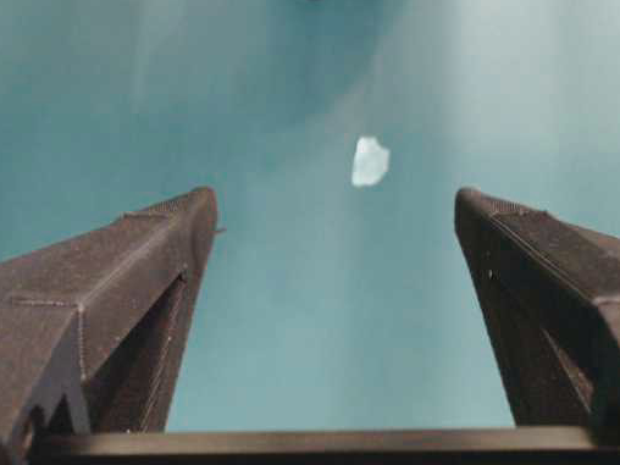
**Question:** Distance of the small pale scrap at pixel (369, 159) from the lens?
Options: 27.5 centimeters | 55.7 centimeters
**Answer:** 27.5 centimeters

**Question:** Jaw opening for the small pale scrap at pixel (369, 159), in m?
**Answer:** 0.013 meters.

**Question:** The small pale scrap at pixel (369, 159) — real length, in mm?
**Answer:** 18 millimeters.

